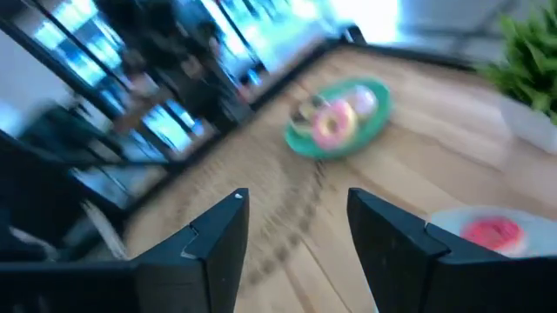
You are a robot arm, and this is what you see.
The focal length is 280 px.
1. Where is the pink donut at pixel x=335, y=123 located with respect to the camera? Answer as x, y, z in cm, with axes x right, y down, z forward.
(9.7, -5.5, 47.5)
